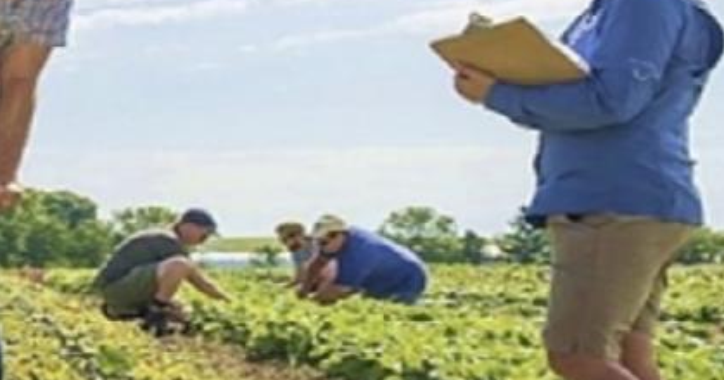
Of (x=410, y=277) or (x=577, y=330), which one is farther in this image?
(x=410, y=277)

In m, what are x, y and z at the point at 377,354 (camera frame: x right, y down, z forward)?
(0.07, 0.78, 8.87)

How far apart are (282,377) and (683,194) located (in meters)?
5.96

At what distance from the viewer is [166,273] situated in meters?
14.2

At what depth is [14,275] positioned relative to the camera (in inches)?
1417

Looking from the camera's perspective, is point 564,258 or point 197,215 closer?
point 564,258

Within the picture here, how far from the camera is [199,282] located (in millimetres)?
14283

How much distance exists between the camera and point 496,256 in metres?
54.9

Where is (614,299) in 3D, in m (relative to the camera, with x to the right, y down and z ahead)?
(0.59, 0.26, 4.40)

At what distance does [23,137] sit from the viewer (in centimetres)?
581

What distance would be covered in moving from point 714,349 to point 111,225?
162ft

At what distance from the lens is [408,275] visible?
15.0m

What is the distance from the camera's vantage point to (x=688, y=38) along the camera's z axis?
440 centimetres

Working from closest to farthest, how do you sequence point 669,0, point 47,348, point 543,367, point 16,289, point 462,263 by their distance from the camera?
point 669,0 < point 543,367 < point 47,348 < point 16,289 < point 462,263

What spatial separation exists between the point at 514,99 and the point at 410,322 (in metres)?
7.02

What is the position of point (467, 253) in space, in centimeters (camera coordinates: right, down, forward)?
(312, 187, 5595)

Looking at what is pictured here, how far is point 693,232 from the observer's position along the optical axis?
4.53 meters

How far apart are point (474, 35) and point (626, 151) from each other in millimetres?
446

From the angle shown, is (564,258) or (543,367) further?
(543,367)

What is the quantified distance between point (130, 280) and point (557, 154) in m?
10.3

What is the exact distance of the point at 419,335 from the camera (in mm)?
9744

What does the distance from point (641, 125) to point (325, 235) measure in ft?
33.5

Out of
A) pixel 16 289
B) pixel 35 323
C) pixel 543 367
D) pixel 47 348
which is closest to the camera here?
pixel 543 367
